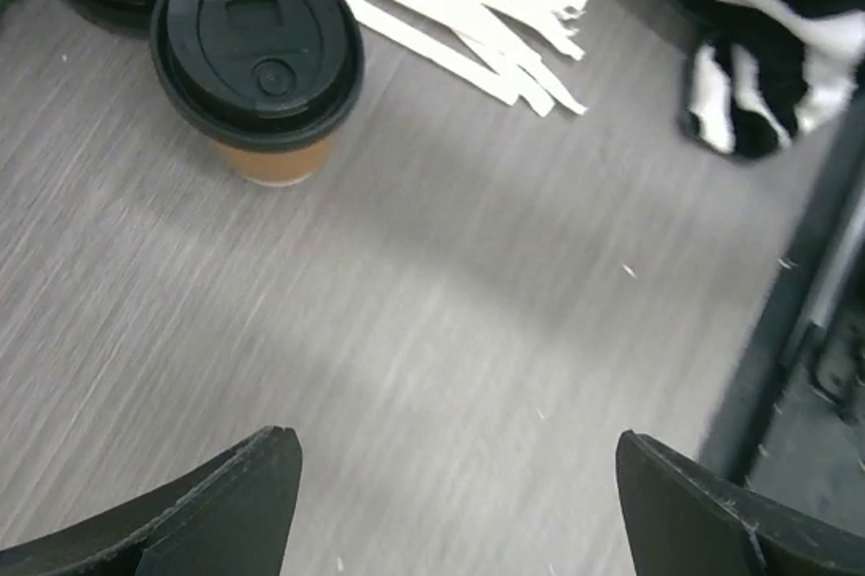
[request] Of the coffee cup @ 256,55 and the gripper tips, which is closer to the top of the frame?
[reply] The coffee cup @ 256,55 is closer to the top edge than the gripper tips.
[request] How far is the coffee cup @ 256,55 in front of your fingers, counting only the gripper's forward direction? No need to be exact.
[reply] The forward distance from the fingertips along the tool axis to the coffee cup @ 256,55 is 18 cm.
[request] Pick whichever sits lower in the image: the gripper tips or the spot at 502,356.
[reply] The gripper tips are lower in the image.
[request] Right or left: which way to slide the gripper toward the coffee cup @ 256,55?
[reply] Relative to the end effector, the coffee cup @ 256,55 falls on the left.
